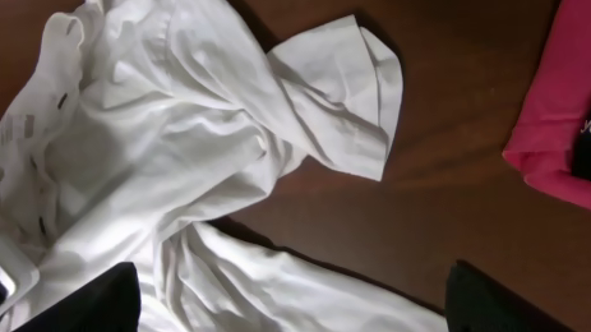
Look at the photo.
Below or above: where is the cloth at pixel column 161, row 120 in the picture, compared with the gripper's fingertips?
The cloth at pixel column 161, row 120 appears above the gripper's fingertips in the picture.
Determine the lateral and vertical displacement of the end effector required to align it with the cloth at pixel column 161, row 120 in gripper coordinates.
The gripper should go 10.3 centimeters to the left and 4.8 centimeters down.
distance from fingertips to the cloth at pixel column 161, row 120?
Around 25.9 centimeters to the cloth at pixel column 161, row 120.
